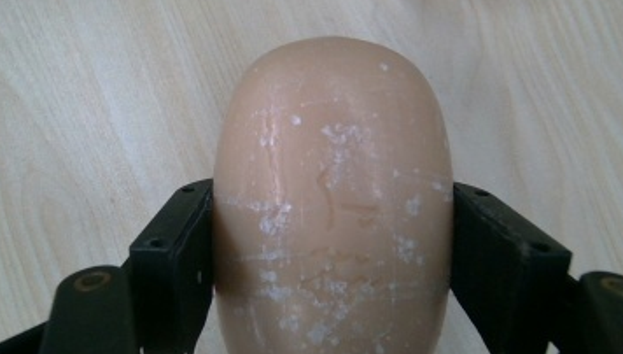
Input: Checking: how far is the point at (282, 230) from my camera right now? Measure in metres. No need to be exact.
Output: 0.07 metres.
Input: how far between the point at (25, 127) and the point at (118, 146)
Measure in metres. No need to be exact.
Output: 0.04 metres.
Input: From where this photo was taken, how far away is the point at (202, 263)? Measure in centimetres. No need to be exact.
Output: 7 centimetres.
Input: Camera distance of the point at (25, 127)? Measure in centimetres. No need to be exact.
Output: 14 centimetres.
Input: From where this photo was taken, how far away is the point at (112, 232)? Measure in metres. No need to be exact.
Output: 0.14 metres.
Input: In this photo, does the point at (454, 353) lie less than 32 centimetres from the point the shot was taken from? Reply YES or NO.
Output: YES.
